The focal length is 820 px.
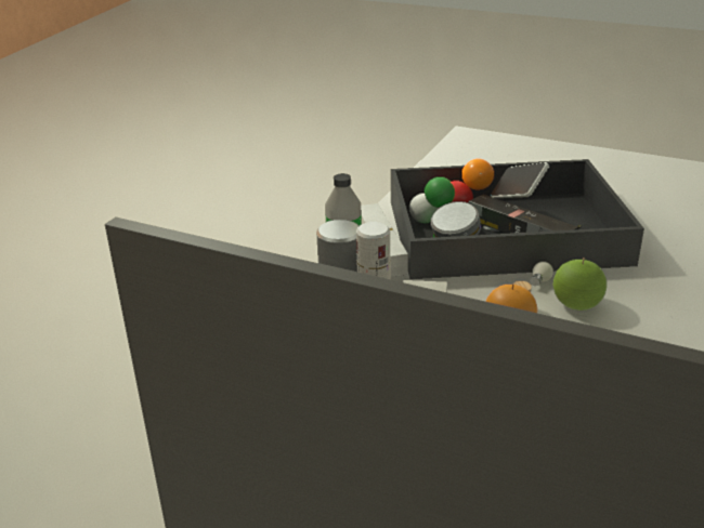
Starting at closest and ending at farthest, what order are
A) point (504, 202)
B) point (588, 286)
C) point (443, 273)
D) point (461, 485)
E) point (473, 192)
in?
point (461, 485), point (588, 286), point (443, 273), point (504, 202), point (473, 192)

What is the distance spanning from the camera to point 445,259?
4.574 ft

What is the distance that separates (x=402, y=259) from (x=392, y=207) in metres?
0.250

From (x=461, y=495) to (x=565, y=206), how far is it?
2.858 feet

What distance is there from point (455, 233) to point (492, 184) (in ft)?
0.923

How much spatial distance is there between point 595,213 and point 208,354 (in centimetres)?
91.8

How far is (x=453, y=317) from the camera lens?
794 mm

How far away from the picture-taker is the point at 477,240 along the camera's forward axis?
1.380 m

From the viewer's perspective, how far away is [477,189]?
165.8 cm

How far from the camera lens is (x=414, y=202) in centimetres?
155.7

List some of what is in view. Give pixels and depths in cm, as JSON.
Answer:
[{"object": "bulb", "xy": [542, 273], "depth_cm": 137.0}, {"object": "box", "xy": [515, 218], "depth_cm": 149.4}, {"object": "phone", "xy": [520, 181], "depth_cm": 149.9}, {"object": "ball", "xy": [421, 209], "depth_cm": 154.6}]

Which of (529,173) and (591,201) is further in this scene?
(591,201)

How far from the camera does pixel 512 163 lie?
5.372ft

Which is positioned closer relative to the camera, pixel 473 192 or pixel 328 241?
pixel 328 241

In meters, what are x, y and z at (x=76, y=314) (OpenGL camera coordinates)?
(-0.854, -0.156, -2.551)

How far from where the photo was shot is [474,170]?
5.118 ft

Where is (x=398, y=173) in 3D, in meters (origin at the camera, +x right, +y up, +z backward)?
(0.091, 0.179, -1.627)

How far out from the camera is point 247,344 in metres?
0.941
